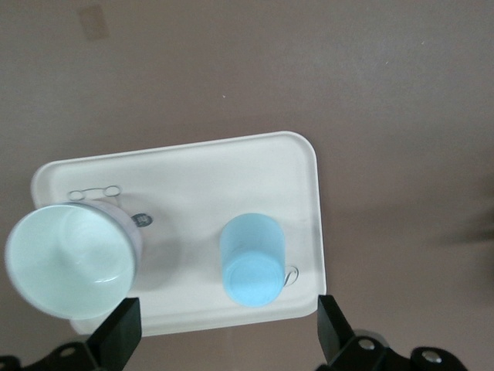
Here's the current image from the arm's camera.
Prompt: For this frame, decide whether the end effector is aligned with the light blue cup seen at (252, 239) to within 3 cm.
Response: Yes.

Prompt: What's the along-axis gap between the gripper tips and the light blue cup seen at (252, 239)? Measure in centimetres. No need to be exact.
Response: 13 cm.

